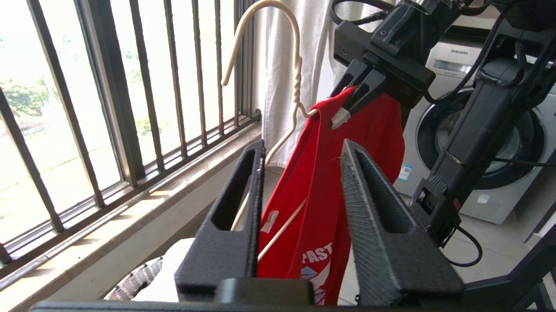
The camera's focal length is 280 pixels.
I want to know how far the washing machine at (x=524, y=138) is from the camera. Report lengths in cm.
117.7 centimeters
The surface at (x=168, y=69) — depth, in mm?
1045 millimeters
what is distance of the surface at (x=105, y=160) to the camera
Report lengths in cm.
95.1 centimeters
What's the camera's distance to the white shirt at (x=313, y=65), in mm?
853 millimeters
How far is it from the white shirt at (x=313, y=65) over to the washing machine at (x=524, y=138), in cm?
100.1 centimeters
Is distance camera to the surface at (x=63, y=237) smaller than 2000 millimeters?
Yes
